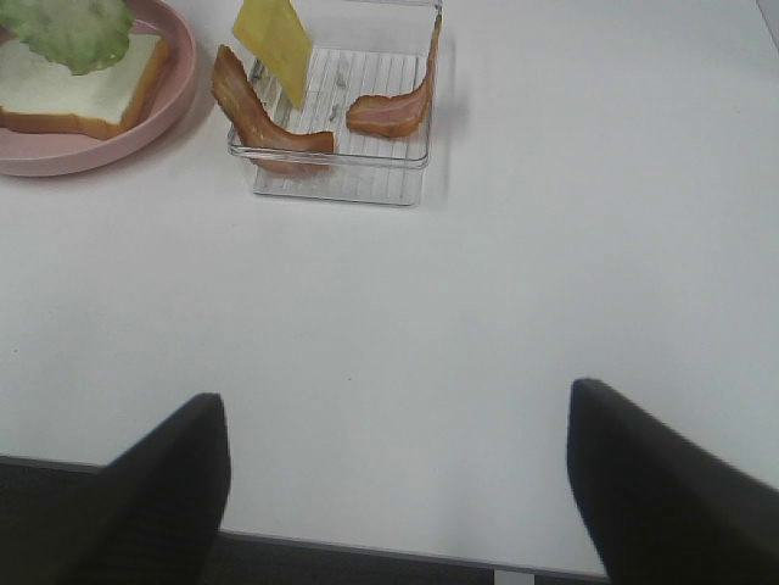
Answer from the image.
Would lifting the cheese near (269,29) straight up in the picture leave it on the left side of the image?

yes

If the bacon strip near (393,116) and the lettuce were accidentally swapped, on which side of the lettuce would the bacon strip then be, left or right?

left

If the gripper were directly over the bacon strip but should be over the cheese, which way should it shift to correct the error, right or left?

left

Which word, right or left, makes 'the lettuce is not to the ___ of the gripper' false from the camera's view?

left

